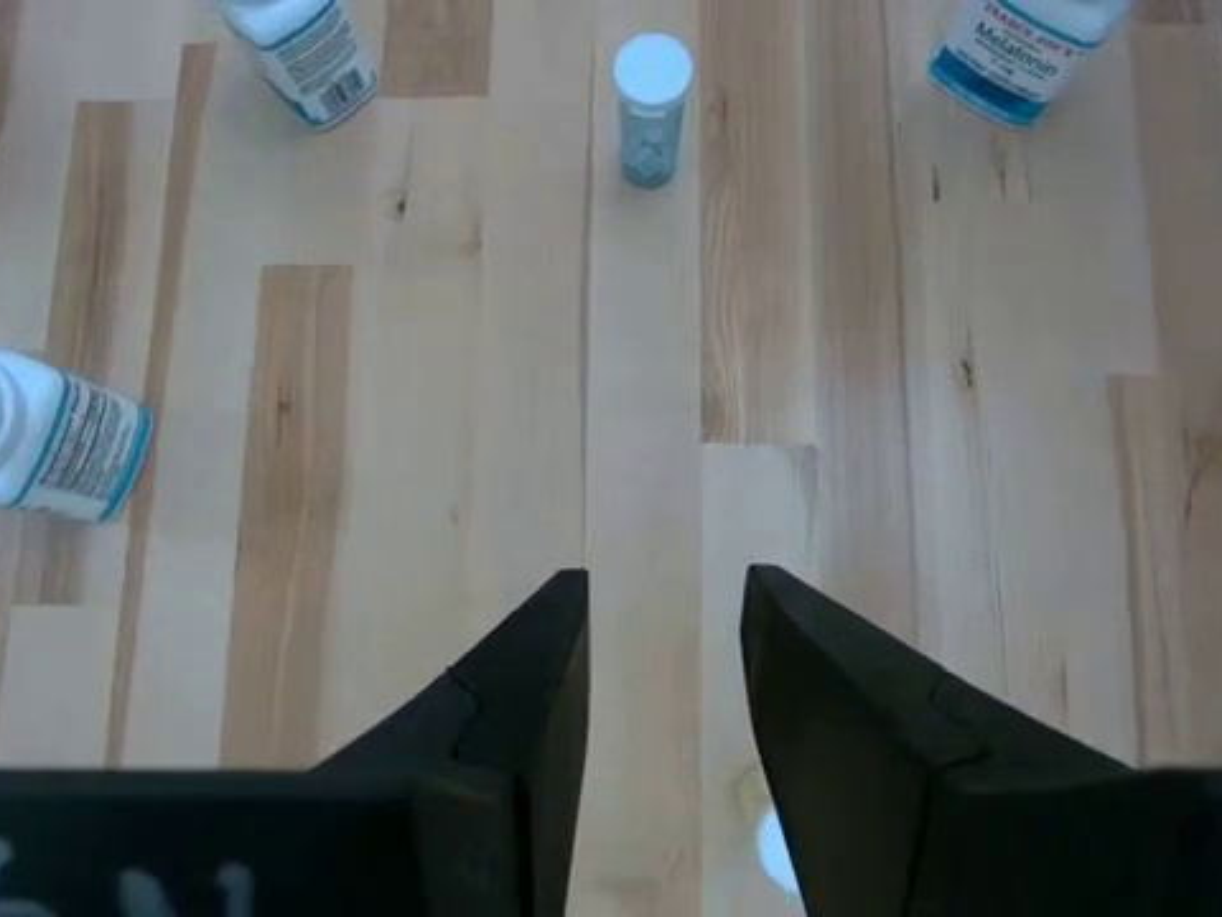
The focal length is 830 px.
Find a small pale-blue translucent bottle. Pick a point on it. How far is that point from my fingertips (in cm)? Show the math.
Where the fingertips would meet: pixel (671, 606), depth ≈ 10.9 cm
Small pale-blue translucent bottle: pixel (650, 62), depth ≈ 27.5 cm
Forward = object depth - fingertip depth = 27.5 - 10.9 = 16.6 cm
Right of the fingertips ≈ 0.9 cm
Down from the fingertips ≈ -15.3 cm
Distance = √(forward² + right² + down²) = √(16.6² + 0.9² + (-15.3)²) = 22.6 cm
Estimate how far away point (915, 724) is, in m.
0.065
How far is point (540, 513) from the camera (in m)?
0.313
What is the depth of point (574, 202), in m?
0.334
